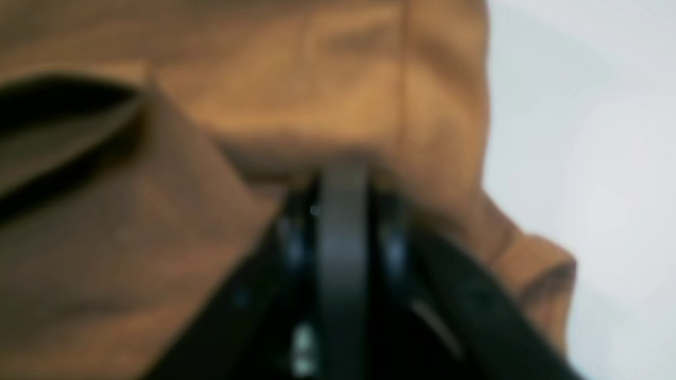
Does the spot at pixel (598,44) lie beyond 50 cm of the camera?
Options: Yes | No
No
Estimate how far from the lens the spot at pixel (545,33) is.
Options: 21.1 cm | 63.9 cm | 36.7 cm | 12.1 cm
21.1 cm
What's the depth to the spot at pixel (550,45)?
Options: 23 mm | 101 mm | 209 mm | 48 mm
209 mm
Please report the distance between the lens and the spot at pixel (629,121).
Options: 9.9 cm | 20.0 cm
20.0 cm
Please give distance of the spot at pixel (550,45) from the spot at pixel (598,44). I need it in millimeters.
18 mm
